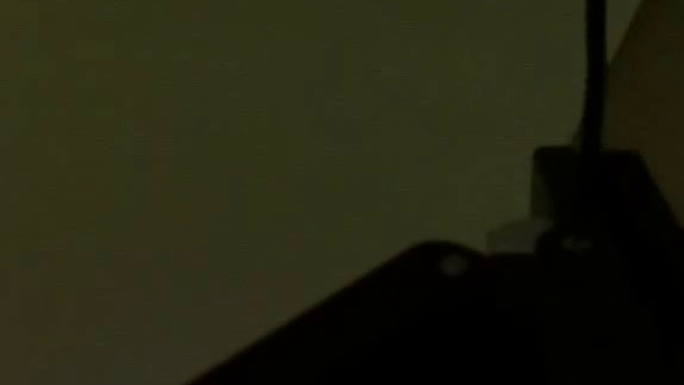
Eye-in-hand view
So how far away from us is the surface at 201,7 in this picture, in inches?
About 7.9 inches from the camera.

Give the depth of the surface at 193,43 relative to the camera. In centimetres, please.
Its depth is about 20.5 centimetres.

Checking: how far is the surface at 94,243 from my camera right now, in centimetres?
23.3 centimetres from the camera.

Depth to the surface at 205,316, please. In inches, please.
Maybe 9.5 inches.

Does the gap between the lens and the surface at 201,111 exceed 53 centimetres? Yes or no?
No.

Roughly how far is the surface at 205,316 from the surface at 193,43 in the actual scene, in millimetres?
That's roughly 76 millimetres.

